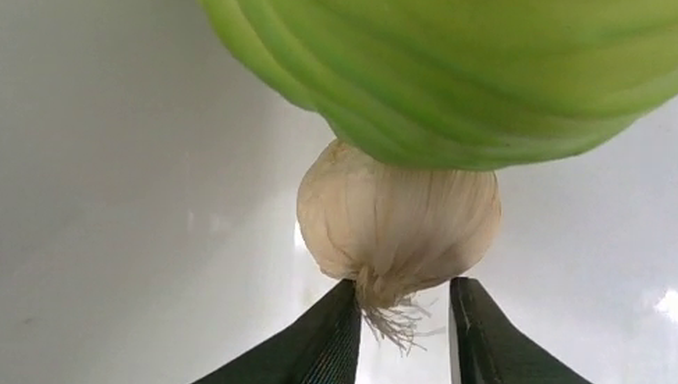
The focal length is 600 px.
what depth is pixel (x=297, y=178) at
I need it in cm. 17.9 centimeters.
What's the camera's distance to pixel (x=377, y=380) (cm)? 20.0 centimeters.
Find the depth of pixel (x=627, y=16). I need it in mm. 70 millimeters.
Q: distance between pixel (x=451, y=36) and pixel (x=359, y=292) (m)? 0.076 meters.
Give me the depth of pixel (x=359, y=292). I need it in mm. 137 millimeters.
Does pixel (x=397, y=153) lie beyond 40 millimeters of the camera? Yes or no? Yes.
